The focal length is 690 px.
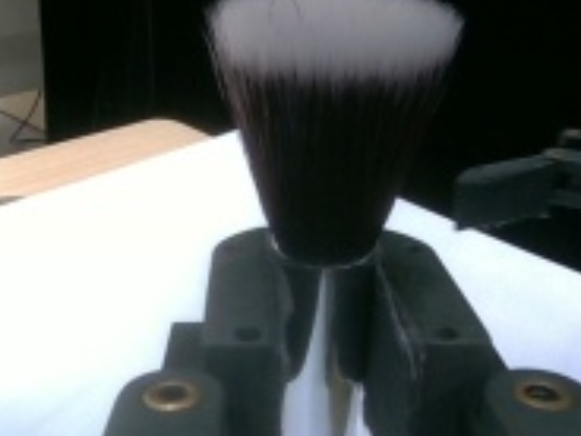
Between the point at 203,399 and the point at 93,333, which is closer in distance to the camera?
the point at 203,399

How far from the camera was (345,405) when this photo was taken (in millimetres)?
96

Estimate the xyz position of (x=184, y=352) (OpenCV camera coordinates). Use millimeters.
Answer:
(-13, 17, 83)

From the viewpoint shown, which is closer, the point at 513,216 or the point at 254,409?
the point at 254,409

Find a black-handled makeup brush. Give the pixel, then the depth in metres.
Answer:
(333, 150), 0.078 metres

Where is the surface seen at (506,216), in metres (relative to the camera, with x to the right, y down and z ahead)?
(0.085, 0.000, 0.277)

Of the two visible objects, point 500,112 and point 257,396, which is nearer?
point 257,396

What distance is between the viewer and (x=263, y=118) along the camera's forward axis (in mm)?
77

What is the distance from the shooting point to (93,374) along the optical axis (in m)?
0.338

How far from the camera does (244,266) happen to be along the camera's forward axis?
0.297 feet

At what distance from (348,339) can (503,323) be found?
38.4cm

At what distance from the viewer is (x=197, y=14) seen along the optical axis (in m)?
1.421

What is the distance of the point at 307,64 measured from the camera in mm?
73

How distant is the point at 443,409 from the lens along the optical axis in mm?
75

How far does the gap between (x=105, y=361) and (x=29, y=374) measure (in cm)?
3.8

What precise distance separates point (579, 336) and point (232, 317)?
16.79 inches

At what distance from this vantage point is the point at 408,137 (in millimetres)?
80

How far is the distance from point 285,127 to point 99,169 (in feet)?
1.777
